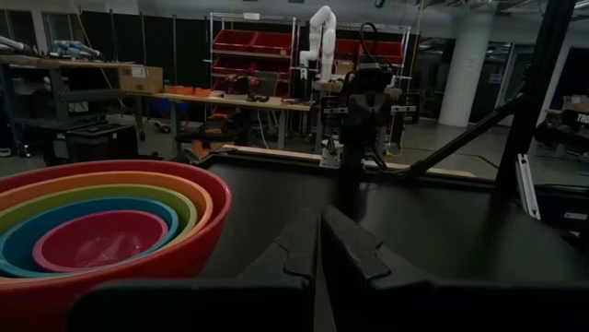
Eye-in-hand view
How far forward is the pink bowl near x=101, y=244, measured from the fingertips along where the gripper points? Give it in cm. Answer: 18.9 cm
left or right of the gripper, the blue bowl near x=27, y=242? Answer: Left
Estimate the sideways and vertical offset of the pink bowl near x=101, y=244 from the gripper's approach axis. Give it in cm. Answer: Left: 23.3 cm / down: 13.9 cm
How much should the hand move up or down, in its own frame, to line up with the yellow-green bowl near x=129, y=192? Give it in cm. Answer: Down: 10.4 cm
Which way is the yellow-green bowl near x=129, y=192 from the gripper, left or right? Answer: Left
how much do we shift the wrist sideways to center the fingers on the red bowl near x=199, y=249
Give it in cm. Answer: Left: 10.3 cm
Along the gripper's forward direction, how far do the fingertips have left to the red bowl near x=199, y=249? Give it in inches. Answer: 5.6 in
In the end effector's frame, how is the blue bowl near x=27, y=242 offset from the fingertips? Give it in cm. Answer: Left: 28.3 cm / down: 11.5 cm / forward: 15.7 cm
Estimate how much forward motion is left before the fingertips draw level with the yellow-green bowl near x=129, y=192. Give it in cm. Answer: 25.4 cm
